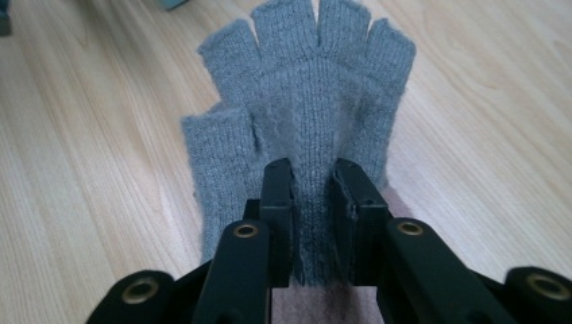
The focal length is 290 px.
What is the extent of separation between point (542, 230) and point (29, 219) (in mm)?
314

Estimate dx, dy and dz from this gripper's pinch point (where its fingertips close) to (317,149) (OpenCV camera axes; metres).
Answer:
(0.002, -0.011, -0.016)

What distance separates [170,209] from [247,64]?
4.40 inches

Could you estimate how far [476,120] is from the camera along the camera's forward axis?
194mm

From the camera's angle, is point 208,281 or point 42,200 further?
point 42,200

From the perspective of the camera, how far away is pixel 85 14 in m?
0.23

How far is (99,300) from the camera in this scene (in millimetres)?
167

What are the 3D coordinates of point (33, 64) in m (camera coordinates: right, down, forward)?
(-0.186, -0.072, 0.214)

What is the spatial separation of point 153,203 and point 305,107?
0.428 ft

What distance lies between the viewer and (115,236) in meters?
0.18

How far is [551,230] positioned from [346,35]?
0.565 ft

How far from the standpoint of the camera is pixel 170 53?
21.4 centimetres

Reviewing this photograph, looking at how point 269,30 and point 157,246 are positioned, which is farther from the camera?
point 157,246

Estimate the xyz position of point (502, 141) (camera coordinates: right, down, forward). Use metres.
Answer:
(0.142, -0.013, 0.190)

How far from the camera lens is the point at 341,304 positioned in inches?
6.38

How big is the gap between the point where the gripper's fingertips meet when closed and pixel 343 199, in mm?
32

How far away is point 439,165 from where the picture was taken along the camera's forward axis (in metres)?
0.19

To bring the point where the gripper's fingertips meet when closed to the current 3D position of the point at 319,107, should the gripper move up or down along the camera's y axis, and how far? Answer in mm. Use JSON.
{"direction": "up", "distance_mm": 25}

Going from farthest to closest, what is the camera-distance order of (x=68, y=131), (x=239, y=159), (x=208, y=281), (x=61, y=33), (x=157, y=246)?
(x=61, y=33)
(x=68, y=131)
(x=157, y=246)
(x=239, y=159)
(x=208, y=281)

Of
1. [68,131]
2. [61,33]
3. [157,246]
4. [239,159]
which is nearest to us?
[239,159]

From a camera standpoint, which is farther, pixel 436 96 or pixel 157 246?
pixel 436 96

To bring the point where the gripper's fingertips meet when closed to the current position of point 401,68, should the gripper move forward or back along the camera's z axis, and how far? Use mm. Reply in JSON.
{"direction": "forward", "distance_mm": 22}

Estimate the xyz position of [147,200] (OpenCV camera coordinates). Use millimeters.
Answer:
(-86, 24, 183)

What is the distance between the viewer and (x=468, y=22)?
0.713 feet

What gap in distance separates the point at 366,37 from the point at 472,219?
12.9 centimetres

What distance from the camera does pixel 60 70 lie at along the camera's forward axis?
0.21m

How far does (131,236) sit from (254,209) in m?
0.13
